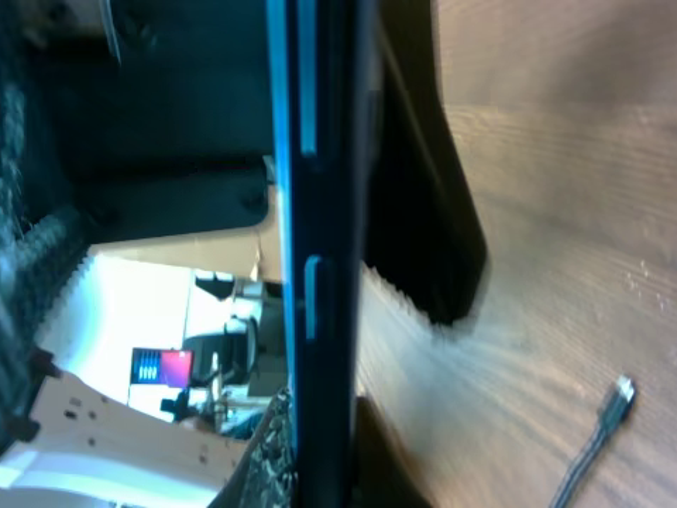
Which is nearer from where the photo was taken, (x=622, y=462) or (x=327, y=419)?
(x=327, y=419)

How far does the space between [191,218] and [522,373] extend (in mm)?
280

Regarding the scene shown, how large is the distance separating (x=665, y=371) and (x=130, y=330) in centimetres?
299.5

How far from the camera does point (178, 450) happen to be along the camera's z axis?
0.347 m

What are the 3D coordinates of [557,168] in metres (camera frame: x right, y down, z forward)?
(0.153, -0.060, 0.319)

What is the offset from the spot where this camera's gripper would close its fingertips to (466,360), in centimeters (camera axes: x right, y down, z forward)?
(10.9, 5.6, 29.5)

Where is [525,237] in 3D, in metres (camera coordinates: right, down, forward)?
(0.139, -0.012, 0.340)

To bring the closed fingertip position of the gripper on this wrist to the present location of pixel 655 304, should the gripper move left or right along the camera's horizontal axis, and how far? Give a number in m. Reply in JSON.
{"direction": "right", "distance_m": 0.168}

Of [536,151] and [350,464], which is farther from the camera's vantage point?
[536,151]

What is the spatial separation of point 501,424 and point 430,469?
0.110m

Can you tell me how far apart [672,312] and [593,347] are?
52 mm

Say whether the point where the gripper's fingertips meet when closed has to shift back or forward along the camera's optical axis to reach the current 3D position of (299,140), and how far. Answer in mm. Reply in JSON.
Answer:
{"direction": "back", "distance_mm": 48}

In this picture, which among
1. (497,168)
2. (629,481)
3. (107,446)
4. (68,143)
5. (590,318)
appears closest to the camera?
(68,143)

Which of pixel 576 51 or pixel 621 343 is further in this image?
pixel 576 51

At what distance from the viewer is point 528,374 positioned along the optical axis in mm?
320

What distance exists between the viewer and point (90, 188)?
11.4cm

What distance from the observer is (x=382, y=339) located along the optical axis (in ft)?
1.810

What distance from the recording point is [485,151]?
40.3 centimetres

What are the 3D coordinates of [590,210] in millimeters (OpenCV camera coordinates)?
(159, -27, 288)

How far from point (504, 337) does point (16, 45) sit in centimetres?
33.6

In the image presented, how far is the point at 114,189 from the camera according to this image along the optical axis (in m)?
0.116

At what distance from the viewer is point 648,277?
24.6 centimetres

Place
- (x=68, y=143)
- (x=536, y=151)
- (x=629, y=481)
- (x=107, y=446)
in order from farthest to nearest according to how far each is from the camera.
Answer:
(x=536, y=151)
(x=107, y=446)
(x=629, y=481)
(x=68, y=143)

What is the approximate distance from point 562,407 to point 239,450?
257 mm

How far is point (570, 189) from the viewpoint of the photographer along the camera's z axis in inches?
12.01

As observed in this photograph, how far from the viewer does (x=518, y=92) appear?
37.2 cm

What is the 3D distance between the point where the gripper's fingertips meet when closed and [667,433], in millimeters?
217
